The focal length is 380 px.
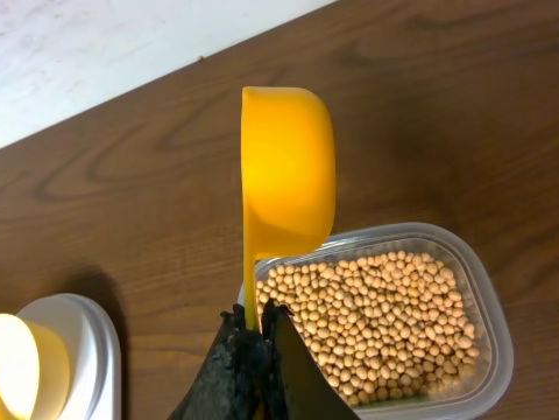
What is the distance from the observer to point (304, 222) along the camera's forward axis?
0.101 meters

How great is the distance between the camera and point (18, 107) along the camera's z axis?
0.473 metres

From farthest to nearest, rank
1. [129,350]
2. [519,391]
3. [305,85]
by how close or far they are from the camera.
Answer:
[305,85]
[129,350]
[519,391]

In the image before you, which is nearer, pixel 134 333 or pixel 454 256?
pixel 454 256

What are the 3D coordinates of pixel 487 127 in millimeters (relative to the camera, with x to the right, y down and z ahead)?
(174, -69, 333)

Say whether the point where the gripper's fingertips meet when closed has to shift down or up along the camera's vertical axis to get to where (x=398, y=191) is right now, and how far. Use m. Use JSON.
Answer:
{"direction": "up", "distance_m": 0.050}

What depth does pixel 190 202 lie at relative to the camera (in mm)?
398

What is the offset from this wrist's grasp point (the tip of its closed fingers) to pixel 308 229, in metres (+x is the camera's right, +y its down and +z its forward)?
(0.016, -0.029, 0.007)

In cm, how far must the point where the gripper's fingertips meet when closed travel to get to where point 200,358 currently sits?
27.0

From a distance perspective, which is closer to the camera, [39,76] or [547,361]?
[547,361]

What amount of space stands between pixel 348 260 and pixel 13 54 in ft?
1.418

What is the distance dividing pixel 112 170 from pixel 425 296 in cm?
37.1

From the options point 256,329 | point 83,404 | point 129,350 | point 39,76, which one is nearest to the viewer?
point 256,329

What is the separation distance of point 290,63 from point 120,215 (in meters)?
0.258

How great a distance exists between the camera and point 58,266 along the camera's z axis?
0.423 m

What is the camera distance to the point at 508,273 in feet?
0.959

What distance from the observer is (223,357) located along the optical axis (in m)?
0.075

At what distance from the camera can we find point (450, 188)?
325 millimetres

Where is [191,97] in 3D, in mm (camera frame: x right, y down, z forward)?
(-107, -136, 449)

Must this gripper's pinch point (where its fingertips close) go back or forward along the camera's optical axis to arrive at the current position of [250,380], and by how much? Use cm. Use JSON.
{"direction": "back", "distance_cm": 2.8}

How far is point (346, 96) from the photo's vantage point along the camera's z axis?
15.16 inches

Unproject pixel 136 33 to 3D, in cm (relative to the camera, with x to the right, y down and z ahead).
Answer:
(-16.3, -20.2, 41.7)

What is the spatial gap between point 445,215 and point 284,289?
0.489 feet

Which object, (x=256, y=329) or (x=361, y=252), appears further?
(x=361, y=252)

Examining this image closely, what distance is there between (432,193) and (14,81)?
488mm

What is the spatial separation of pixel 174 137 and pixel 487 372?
36.8 cm

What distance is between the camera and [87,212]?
438 mm
